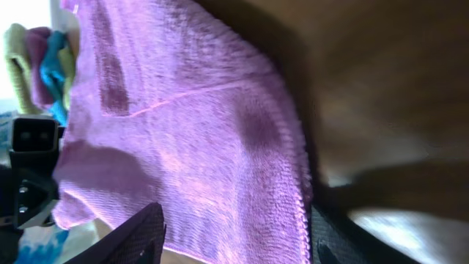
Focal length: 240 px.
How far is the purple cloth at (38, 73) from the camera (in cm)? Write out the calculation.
True size ≈ 15.0 cm
Endpoints: (37, 28), (40, 108)
Apparent size = √((40 - 37)² + (108 - 28)²) = 80 px
Depth = focal length × true size / apparent size = 240 × 15.0 / 80 = 45.0 cm
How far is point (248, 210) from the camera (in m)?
0.12
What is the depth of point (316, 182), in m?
0.09
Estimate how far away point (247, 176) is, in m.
0.12
